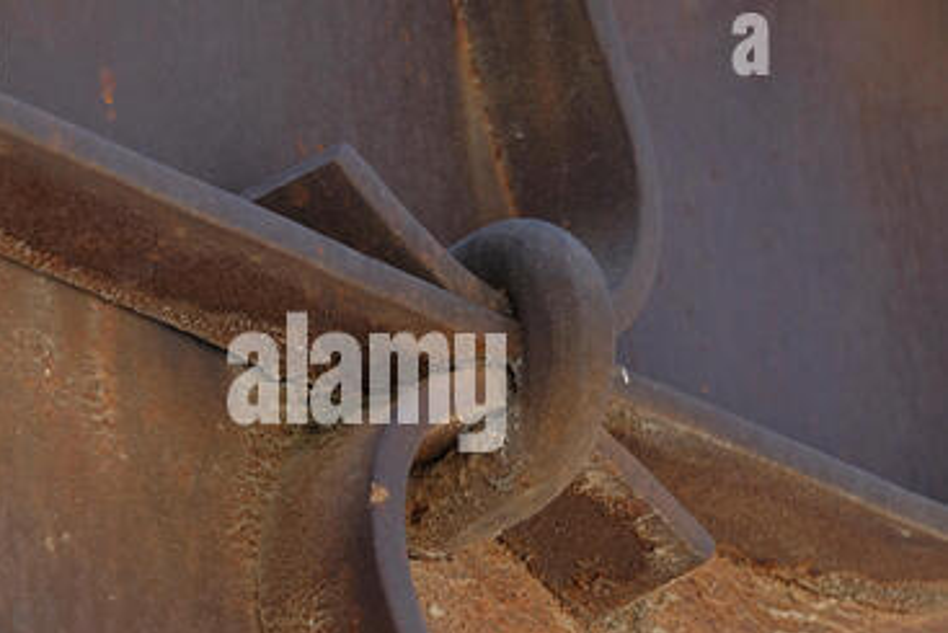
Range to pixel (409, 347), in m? about 1.027 meters
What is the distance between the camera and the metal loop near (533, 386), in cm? about 102.9 centimeters
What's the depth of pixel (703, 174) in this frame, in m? about 1.333 meters
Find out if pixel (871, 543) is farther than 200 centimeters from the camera nope
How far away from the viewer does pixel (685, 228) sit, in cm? about 131.0 centimeters
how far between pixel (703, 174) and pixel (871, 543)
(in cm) about 20.5 centimeters
